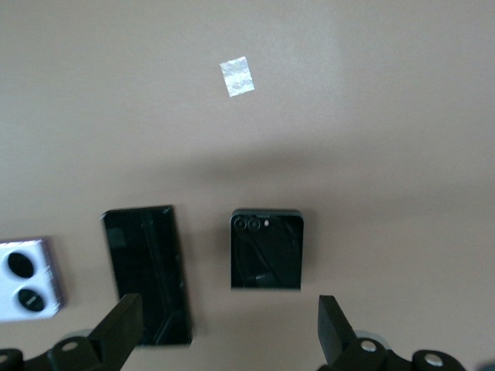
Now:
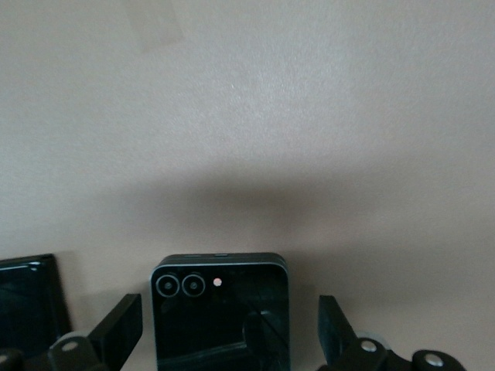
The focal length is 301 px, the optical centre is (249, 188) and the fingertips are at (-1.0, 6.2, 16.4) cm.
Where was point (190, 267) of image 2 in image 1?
[252, 214]
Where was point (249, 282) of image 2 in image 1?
[283, 223]
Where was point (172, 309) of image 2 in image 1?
[241, 237]
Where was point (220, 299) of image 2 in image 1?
[268, 231]
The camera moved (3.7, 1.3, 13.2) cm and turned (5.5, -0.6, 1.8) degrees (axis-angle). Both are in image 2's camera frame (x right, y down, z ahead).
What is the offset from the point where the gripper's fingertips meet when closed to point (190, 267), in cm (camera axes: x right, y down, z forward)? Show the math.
Match in image 1: (252, 214)
Lens distortion: small
With the camera's turn undone = (252, 214) rotated by (-5.5, 0.6, -1.8) degrees = (256, 243)
Disparity in x = 256 - 190 = 66 px
Pixels from centre = 256 - 249 = 7 px
Depth = (focal length * move right - pixels from centre * move ahead) / disparity = (301 * 3.7 - 7 * 13.2) / 66 = (1113.7 - 92.4) / 66 = 1021.3 / 66 = 15.5 cm
Right of the camera = (x - centre x) * depth / focal length = (190 - 249) * 15.5 / 301 = -3.0 cm
Down from the camera = (y - centre y) * depth / focal length = (267 - 188) * 15.5 / 301 = 4.1 cm
From the fingertips = (right, down, depth) - fingertips = (-3.0, 4.1, 15.5) - (-1.0, 6.2, 16.4) = (-2.0, -2.1, -0.9) cm
Would closing now pinch that exact spot? no
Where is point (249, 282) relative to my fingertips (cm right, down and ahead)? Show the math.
Match in image 1: (283, 223)
Lens distortion: small
With the camera's turn undone = (283, 223) rotated by (-5.5, 0.6, -1.8) degrees = (288, 252)
Disparity in x = 288 - 249 = 39 px
Pixels from centre = 288 - 249 = 39 px
Depth = (focal length * move right - pixels from centre * move ahead) / disparity = (301 * 3.7 - 39 * 13.2) / 39 = (1113.7 - 514.8) / 39 = 598.9 / 39 = 15.4 cm
Right of the camera = (x - centre x) * depth / focal length = (249 - 249) * 15.4 / 301 = 0.0 cm
Down from the camera = (y - centre y) * depth / focal length = (282 - 188) * 15.4 / 301 = 4.8 cm
From the fingertips = (right, down, depth) - fingertips = (0.0, 4.8, 15.4) - (-1.0, 6.2, 16.4) = (1.0, -1.4, -1.0) cm
Would closing now pinch that exact spot? maybe
